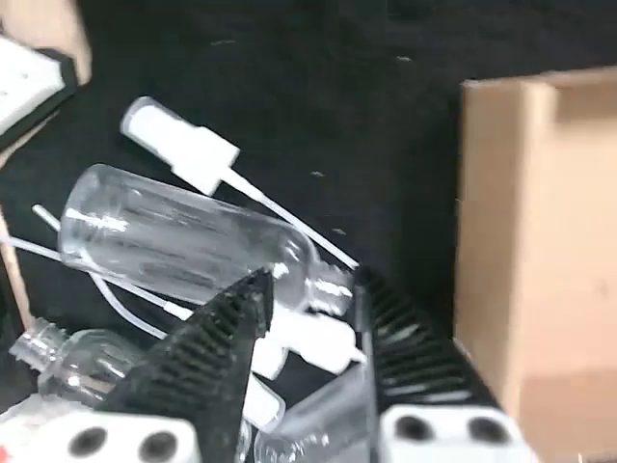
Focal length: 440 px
Question: At what distance from the camera does the box at (530, 241) appear?
(A) 23 cm
(B) 15 cm
(C) 9 cm
Answer: (B)

Question: At what distance from the camera does the surface at (339, 433) appear?
(A) 90 cm
(B) 23 cm
(C) 45 cm
(D) 178 cm
Answer: (B)

Question: At what distance from the camera does the surface at (369, 38) appear?
(A) 17 cm
(B) 30 cm
(C) 53 cm
(D) 92 cm
Answer: (A)

Question: At what distance from the camera does the surface at (114, 47) appear?
(A) 17 cm
(B) 12 cm
Answer: (A)

Question: At what distance from the camera does the surface at (408, 179) appear?
(A) 19 cm
(B) 38 cm
(C) 10 cm
Answer: (A)

